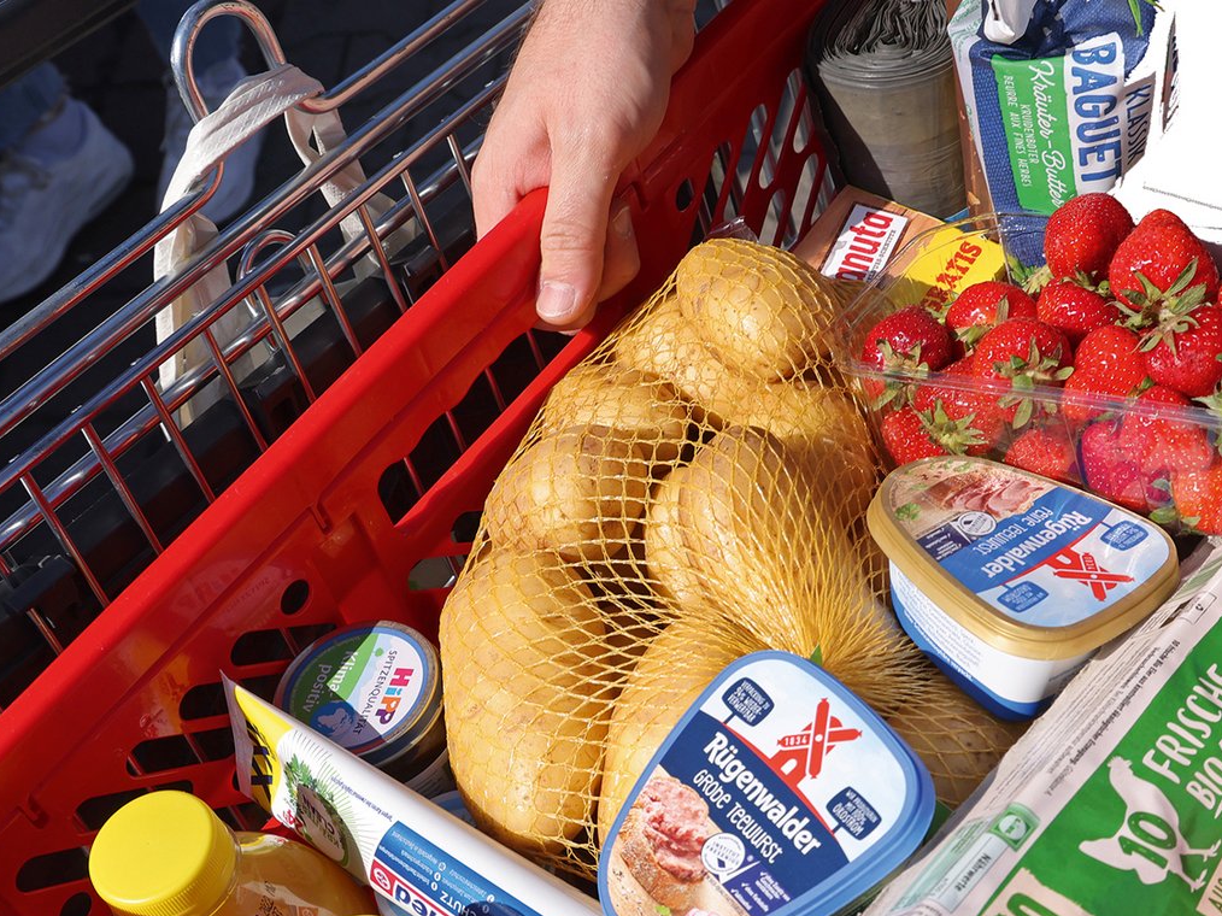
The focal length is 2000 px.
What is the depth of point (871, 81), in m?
0.741
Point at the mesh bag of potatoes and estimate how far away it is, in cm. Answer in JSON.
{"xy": [680, 559], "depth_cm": 63.1}
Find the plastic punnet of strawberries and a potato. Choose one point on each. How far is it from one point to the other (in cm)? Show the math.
Plastic punnet of strawberries: pixel (1155, 367), depth ≈ 63.2 cm
Potato: pixel (526, 699), depth ≈ 58.6 cm
Offset in the image plane ≈ 21.6 cm
Depth offset = 63.2 − 58.6 = 4.6 cm
Straight-line distance = √(offset in the image plane² + depth offset²) = √(21.6² + 4.6²) = 22.1 cm
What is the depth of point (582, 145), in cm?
65.7
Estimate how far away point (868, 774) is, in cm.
53.0
